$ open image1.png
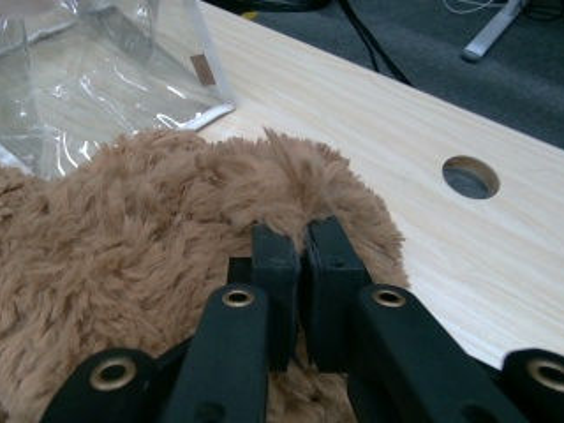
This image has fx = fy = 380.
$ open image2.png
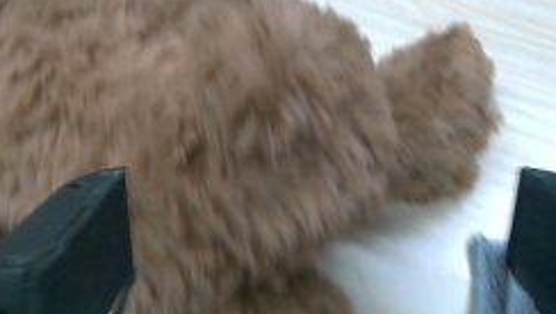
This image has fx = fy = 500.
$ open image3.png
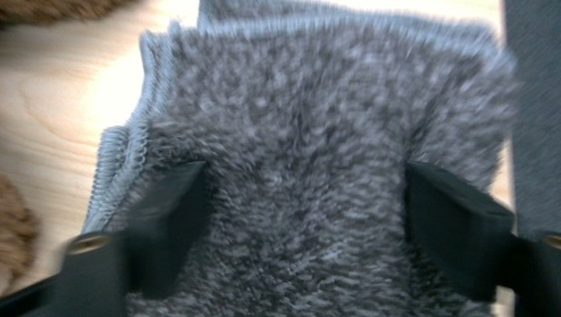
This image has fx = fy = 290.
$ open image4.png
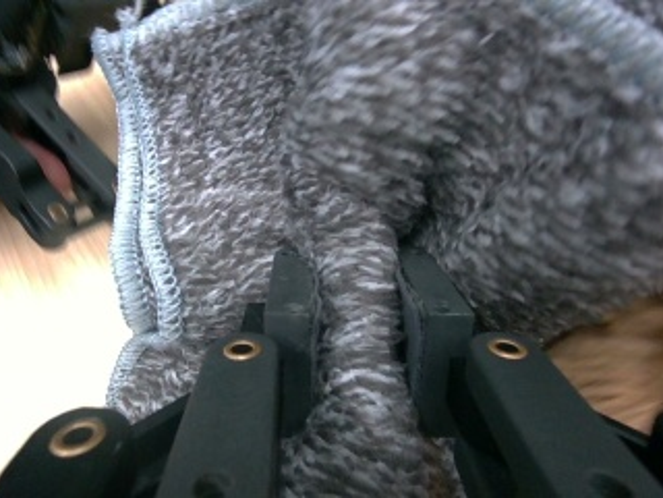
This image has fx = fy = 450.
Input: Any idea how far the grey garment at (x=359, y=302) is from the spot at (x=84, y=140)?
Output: 12.5 cm
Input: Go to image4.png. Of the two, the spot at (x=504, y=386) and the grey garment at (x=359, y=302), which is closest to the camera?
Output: The spot at (x=504, y=386)
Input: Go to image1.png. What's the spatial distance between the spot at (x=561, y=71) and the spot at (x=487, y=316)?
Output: 165.9 cm
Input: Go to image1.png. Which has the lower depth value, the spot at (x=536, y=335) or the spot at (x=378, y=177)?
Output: The spot at (x=536, y=335)
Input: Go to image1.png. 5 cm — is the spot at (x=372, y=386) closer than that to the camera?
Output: Nope
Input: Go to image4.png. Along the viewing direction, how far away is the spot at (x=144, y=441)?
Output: 6.3 cm
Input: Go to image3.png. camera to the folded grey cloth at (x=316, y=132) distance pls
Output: 8.5 cm
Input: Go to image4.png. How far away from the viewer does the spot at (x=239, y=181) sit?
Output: 11.6 cm
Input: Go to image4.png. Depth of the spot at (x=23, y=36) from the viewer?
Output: 15.0 cm
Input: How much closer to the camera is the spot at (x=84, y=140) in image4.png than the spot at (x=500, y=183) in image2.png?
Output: 9.0 cm
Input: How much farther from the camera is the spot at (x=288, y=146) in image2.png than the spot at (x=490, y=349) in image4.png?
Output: 8.5 cm
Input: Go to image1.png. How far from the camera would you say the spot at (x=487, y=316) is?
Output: 28.0 cm
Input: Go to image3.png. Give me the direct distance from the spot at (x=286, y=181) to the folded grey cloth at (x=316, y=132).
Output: 1.7 cm
